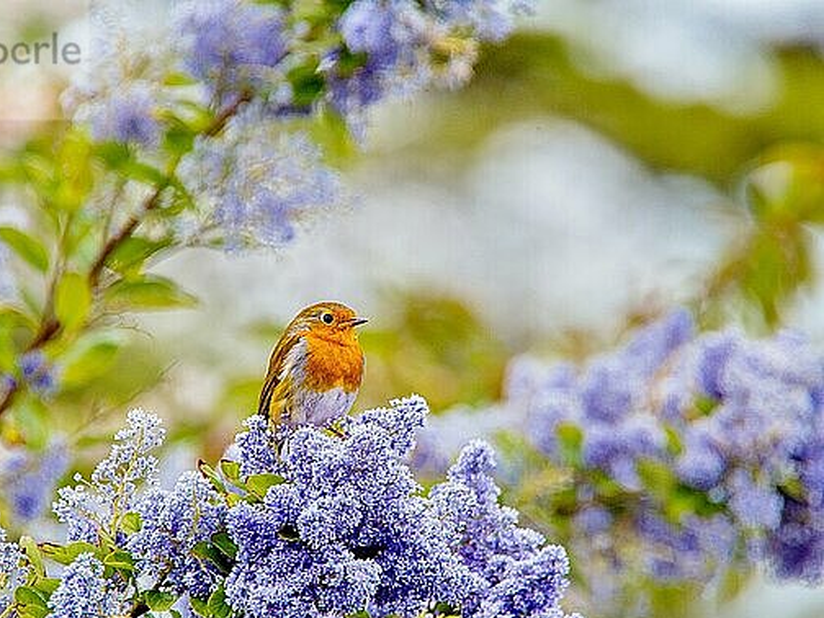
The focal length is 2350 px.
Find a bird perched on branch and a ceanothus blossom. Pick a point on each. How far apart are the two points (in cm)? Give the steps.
Bird perched on branch: pixel (314, 368), depth ≈ 156.7 cm
Ceanothus blossom: pixel (254, 185), depth ≈ 203.4 cm
Offset across the image ≈ 16.8 cm
Depth offset = 203.4 - 156.7 = 46.7 cm
Straight-line distance = √(offset across the image² + depth offset²) = √(16.8² + 46.7²) = 49.6 cm
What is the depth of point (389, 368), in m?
2.87
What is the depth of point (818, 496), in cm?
226.5
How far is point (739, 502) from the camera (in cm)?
224.7
